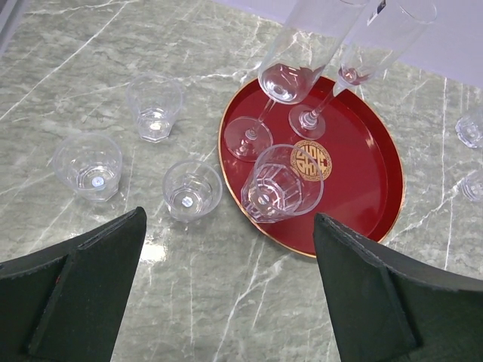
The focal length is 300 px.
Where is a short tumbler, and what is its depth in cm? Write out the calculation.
Location: (155, 108)
Opposite edges: (127, 102), (178, 113)
Size in pixels = √((178 − 127)² + (113 − 102)²) = 52 px
True size ≈ 7.0 cm
Distance = focal length × true size / size in pixels = 300 × 7.0 / 52 = 40.4 cm
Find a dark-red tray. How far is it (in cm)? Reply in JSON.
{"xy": [361, 189], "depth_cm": 46.3}
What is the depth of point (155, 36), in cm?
45.7
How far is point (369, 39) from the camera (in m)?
0.314
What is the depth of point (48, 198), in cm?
33.7
